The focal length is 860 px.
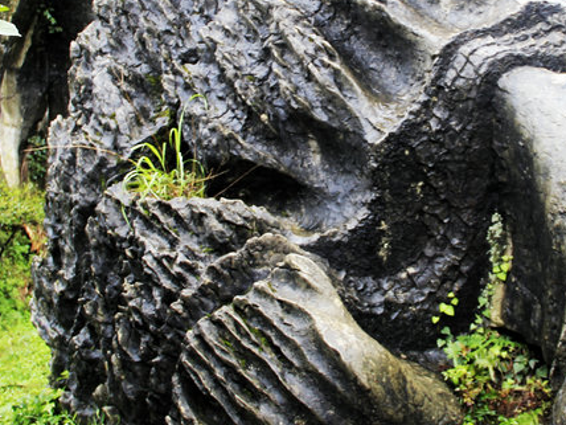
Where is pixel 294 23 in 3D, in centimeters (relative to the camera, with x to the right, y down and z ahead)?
(7, -121, 546)

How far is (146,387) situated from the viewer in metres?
5.33

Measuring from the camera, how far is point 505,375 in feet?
15.6

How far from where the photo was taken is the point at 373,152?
4.91 m

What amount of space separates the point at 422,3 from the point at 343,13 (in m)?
0.55

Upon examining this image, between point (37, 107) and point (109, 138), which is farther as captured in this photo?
point (37, 107)

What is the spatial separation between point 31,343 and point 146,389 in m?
4.56

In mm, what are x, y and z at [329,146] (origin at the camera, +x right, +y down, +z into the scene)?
(293, -409, 5284)

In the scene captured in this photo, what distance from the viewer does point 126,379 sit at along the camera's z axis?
5.42m

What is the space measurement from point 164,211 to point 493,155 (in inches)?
78.1

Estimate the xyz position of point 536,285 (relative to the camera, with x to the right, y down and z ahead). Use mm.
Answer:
(1370, 396, 4564)

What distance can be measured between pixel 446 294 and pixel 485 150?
89cm

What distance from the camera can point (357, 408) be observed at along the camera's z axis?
4257mm

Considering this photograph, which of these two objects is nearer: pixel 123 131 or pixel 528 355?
pixel 528 355

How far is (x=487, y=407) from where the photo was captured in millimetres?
4696

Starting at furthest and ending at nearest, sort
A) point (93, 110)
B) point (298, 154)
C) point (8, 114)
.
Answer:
point (8, 114) → point (93, 110) → point (298, 154)

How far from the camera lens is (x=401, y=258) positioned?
5.09 metres

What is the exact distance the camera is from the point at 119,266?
18.6 feet

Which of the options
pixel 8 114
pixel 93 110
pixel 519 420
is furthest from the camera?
pixel 8 114

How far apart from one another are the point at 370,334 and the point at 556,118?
5.44 ft

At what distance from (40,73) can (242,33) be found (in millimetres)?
7078

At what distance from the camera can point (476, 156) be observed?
16.0 ft

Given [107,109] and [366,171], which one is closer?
[366,171]
